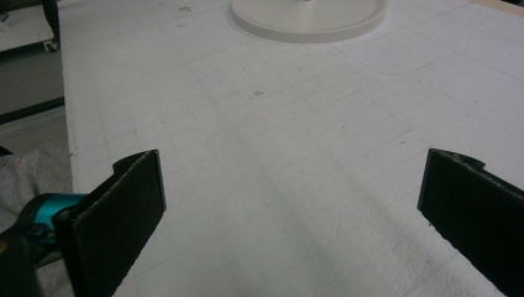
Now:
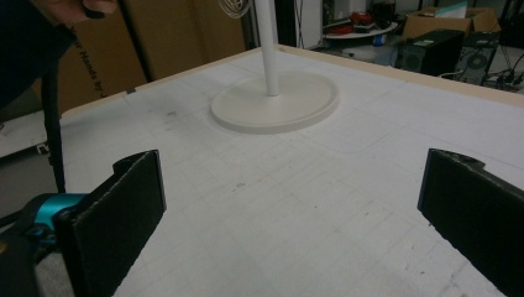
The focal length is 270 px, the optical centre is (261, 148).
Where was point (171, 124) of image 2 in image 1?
[183, 20]
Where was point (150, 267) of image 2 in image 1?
hidden
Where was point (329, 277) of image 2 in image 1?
[350, 202]
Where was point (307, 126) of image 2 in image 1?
[342, 40]
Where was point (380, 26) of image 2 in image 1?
out of view
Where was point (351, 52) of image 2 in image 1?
out of view
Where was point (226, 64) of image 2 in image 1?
out of view
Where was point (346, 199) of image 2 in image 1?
[380, 124]
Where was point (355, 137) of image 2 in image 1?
[399, 58]
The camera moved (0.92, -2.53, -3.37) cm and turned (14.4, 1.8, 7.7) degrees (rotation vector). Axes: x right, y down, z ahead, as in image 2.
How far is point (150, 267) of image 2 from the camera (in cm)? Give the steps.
In image 1: hidden, so can't triangulate
Estimated depth ≈ 21.8 cm
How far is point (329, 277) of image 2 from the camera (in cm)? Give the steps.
In image 1: (350, 202)
Lens distortion: small
Corrected for the turn = (350, 202) rotated by (-14.4, -1.8, -7.7) degrees = (359, 263)
Disparity in x = 359 - 329 = 30 px
Pixels from centre = 359 - 261 = 98 px
Depth = (focal length · move right - pixels from centre · move ahead) / disparity = (270 · 0.92 - 98 · (-3.37)) / 30 = (248.4 - (-330.26)) / 30 = 578.66 / 30 = 19.3 cm
